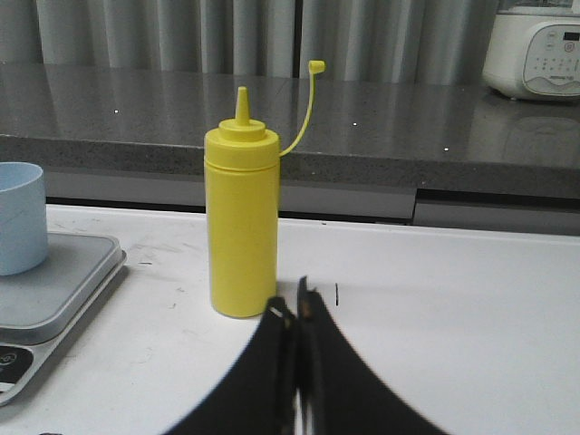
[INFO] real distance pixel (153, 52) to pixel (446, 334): 105 cm.
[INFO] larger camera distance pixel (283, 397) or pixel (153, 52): Pixel (153, 52).
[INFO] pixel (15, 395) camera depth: 30 cm.
